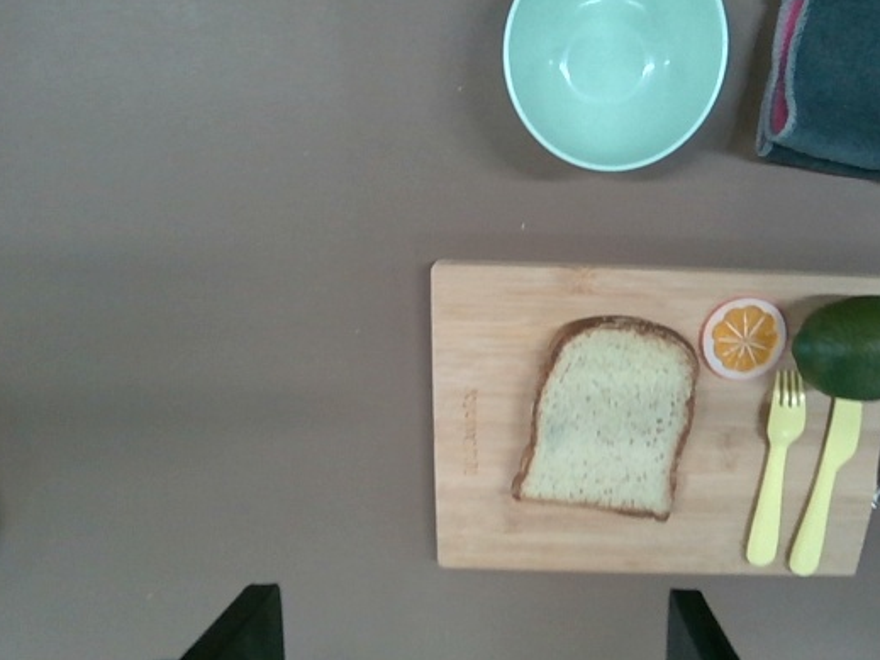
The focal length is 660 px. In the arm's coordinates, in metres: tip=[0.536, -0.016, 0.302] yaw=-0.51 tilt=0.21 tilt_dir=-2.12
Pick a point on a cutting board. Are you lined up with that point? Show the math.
Cutting board: pixel (499, 313)
Going straight down, the gripper lands at: (507, 315)
Error right in the picture ≈ -0.005 m
Error up in the picture ≈ 0.002 m
Picture right, in the arm's axes = (cos(yaw), sin(yaw)) = (cos(-0.51), sin(-0.51)) = (0.873, -0.488)
Picture up, in the arm's axes = (-sin(yaw), cos(yaw)) = (0.488, 0.873)
Move = error right × picture right + error up × picture up = -0.005 × (0.873, -0.488) + 0.002 × (0.488, 0.873) = (-0.003, 0.004) m
New position = tip + move = (0.536, -0.016) + (-0.003, 0.004) = (0.533, -0.012) m
Length of the move = √((-0.003)² + 0.004²) = 0.005 m
Lined up (within 0.02 m)? 0.005 < 0.02, so yes
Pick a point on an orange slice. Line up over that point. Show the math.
Orange slice: pixel (745, 333)
Going straight down, the gripper lands at: (507, 315)
Error right in the picture ≈ 0.159 m
Error up in the picture ≈ -0.012 m
Picture right, in the arm's axes = (cos(yaw), sin(yaw)) = (cos(-0.51), sin(-0.51)) = (0.873, -0.488)
Picture up, in the arm's axes = (-sin(yaw), cos(yaw)) = (0.488, 0.873)
Move = error right × picture right + error up × picture up = 0.159 × (0.873, -0.488) + (-0.012) × (0.488, 0.873) = (0.133, -0.088) m
New position = tip + move = (0.536, -0.016) + (0.133, -0.088) = (0.669, -0.104) m
Length of the move = √(0.133² + (-0.088)²) = 0.159 m
Lined up before moving (within 0.02 m)? 0.159 ≥ 0.02, so no
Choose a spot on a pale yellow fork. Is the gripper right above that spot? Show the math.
Pale yellow fork: pixel (785, 423)
Going straight down, the gripper lands at: (507, 315)
Error right in the picture ≈ 0.193 m
Error up in the picture ≈ -0.077 m
Picture right, in the arm's axes = (cos(yaw), sin(yaw)) = (cos(-0.51), sin(-0.51)) = (0.873, -0.488)
Picture up, in the arm's axes = (-sin(yaw), cos(yaw)) = (0.488, 0.873)
Move = error right × picture right + error up × picture up = 0.193 × (0.873, -0.488) + (-0.077) × (0.488, 0.873) = (0.131, -0.161) m
New position = tip + move = (0.536, -0.016) + (0.131, -0.161) = (0.667, -0.177) m
Length of the move = √(0.131² + (-0.161)²) = 0.208 m
Lined up (within 0.02 m)? 0.208 ≥ 0.02, so no
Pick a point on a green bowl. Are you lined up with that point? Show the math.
Green bowl: pixel (616, 39)
Going straight down, the gripper lands at: (507, 315)
Error right in the picture ≈ 0.066 m
Error up in the picture ≈ 0.166 m
Picture right, in the arm's axes = (cos(yaw), sin(yaw)) = (cos(-0.51), sin(-0.51)) = (0.873, -0.488)
Picture up, in the arm's axes = (-sin(yaw), cos(yaw)) = (0.488, 0.873)
Move = error right × picture right + error up × picture up = 0.066 × (0.873, -0.488) + 0.166 × (0.488, 0.873) = (0.139, 0.113) m
New position = tip + move = (0.536, -0.016) + (0.139, 0.113) = (0.675, 0.097) m
Length of the move = √(0.139² + 0.113²) = 0.179 m
Lined up (within 0.02 m)? 0.179 ≥ 0.02, so no
